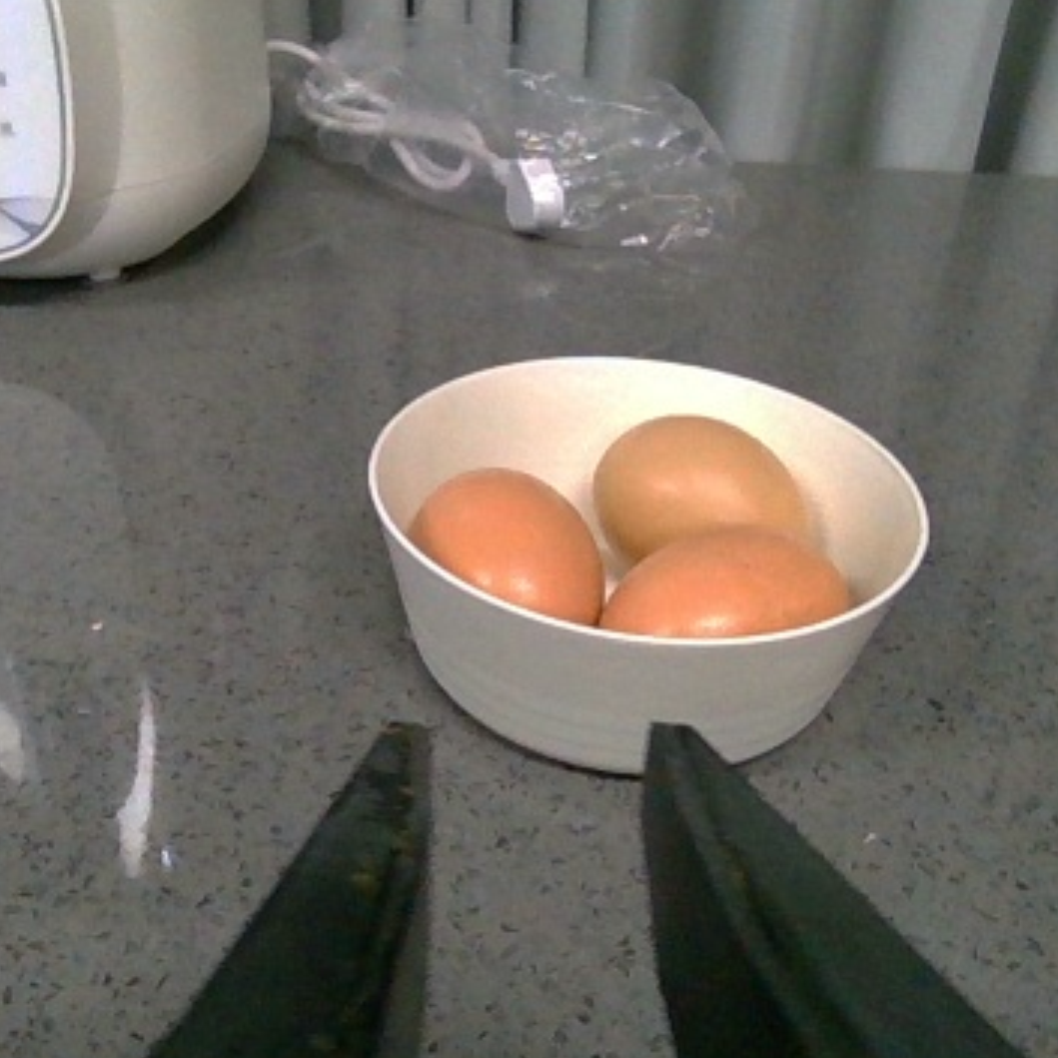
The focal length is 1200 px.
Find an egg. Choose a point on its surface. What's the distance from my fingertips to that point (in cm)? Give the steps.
Where the fingertips would meet: at (509, 757), depth ≈ 10.0 cm
Egg: at (505, 531), depth ≈ 25.1 cm
Ahead = object depth − fingertip depth = 25.1 − 10.0 = 15.1 cm
Right of the fingertips ≈ 1.1 cm
Down from the fingertips ≈ -1.3 cm
Distance = √(ahead² + right² + down²) = √(15.1² + 1.1² + (-1.3)²) = 15.2 cm
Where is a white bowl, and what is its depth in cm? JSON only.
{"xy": [576, 696], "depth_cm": 22.7}
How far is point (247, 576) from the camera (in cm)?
30.7
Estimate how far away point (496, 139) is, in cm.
55.0
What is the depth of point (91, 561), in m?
0.31
